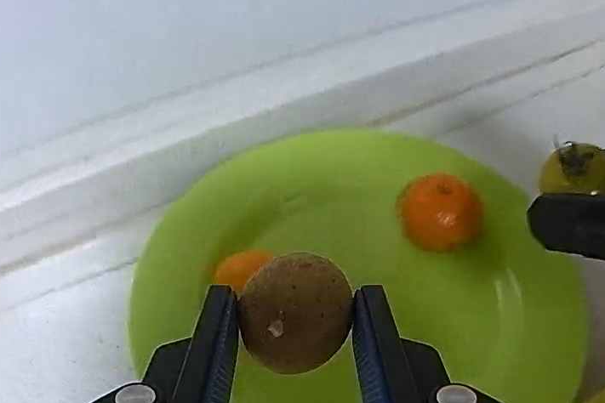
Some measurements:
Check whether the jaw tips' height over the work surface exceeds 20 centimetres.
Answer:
no
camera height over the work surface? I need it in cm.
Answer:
22.8 centimetres
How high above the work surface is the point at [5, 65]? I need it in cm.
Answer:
11.4 centimetres
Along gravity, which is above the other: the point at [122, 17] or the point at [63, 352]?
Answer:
the point at [122, 17]
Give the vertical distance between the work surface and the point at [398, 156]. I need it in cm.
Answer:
1.9 centimetres
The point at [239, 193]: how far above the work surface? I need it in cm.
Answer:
1.8 centimetres
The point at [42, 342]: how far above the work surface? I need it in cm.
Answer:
0.0 centimetres
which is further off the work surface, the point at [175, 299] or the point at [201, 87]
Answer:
the point at [201, 87]
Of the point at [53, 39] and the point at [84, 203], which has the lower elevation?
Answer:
the point at [84, 203]
